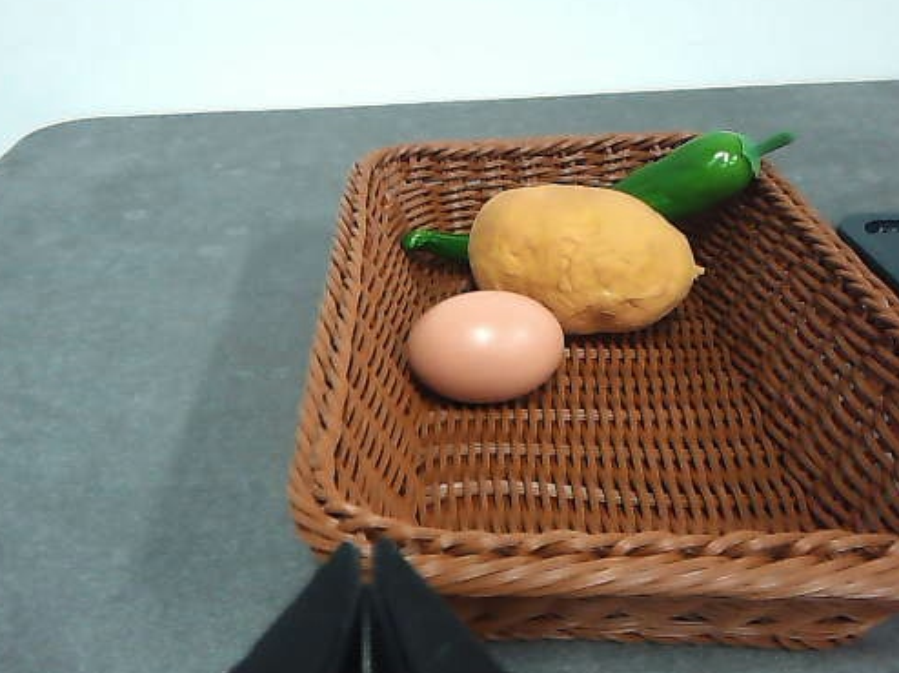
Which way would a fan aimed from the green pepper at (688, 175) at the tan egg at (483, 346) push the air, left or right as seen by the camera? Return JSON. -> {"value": "left"}
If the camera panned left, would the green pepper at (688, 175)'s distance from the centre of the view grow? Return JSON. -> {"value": "yes"}
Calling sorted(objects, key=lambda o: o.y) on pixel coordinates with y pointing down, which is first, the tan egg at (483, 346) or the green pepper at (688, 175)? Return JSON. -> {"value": "the green pepper"}
